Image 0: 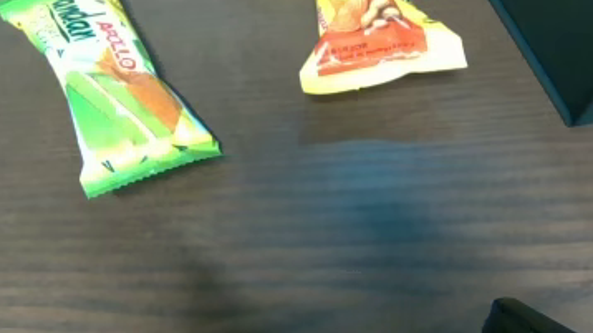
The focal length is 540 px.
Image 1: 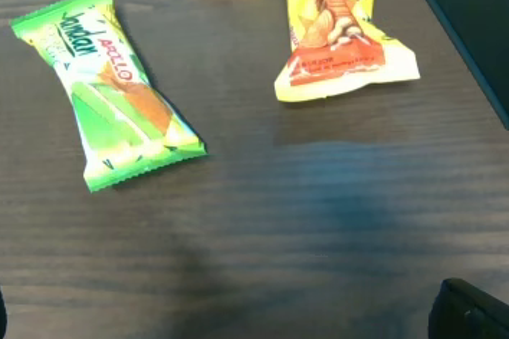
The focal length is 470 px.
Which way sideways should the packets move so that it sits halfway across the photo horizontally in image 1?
right

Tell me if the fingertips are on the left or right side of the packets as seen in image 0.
right

